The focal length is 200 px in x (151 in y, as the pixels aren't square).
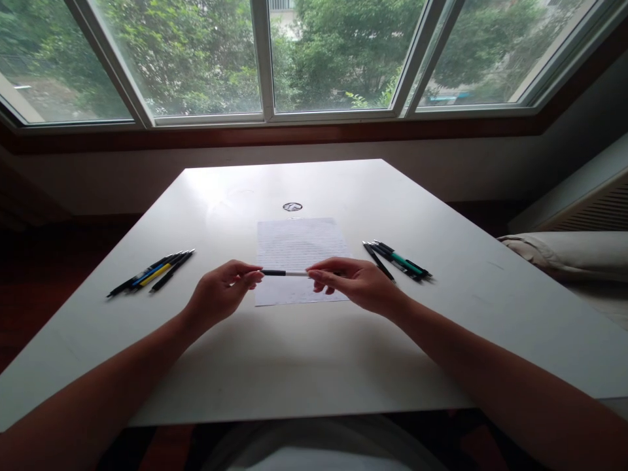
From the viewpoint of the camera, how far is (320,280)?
0.949 ft

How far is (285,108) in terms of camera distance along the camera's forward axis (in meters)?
6.35

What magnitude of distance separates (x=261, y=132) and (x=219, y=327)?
1432 mm

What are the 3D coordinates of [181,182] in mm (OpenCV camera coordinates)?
(-528, -279, 740)

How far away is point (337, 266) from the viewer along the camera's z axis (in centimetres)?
29.8

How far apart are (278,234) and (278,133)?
1.16m

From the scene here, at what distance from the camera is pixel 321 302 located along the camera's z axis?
1.224 ft

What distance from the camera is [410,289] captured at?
0.41 meters

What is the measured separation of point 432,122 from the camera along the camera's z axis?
1338mm

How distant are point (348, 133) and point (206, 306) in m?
1.58

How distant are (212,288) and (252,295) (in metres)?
0.12

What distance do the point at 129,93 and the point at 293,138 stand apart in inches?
36.07

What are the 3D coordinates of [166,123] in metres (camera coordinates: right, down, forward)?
(-0.858, -0.868, 1.055)

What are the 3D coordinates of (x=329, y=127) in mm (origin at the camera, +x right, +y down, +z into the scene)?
(90, -894, 1303)

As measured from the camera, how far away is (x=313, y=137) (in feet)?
4.57

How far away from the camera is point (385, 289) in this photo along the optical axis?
0.27m

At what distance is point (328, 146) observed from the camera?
1.52m
